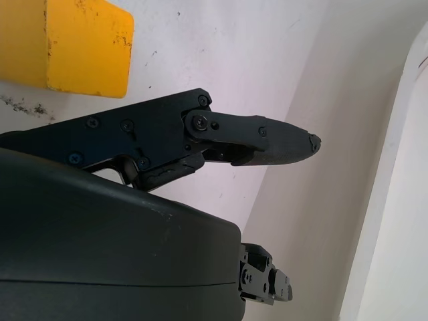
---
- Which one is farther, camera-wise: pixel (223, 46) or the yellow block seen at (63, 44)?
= pixel (223, 46)
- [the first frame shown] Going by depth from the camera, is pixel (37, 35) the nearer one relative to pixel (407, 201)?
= Yes.
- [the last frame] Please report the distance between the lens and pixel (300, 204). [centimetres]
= 71.2
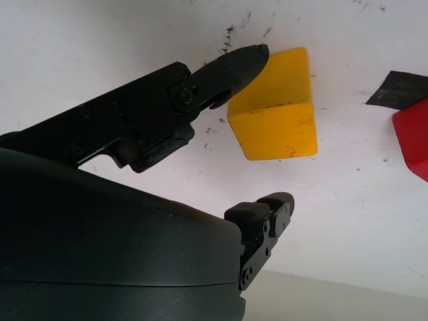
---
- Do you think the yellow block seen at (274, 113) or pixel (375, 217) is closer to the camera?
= yellow block seen at (274, 113)
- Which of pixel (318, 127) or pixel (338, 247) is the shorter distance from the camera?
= pixel (318, 127)
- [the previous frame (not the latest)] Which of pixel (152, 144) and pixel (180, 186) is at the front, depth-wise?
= pixel (152, 144)
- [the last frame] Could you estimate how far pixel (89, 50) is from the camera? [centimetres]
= 18.2
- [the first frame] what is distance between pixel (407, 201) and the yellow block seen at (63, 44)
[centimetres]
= 82.4
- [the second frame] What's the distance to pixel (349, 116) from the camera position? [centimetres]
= 19.8
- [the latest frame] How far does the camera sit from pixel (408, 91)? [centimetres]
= 17.2
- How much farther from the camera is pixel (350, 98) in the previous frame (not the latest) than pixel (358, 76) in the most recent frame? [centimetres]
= 66.8
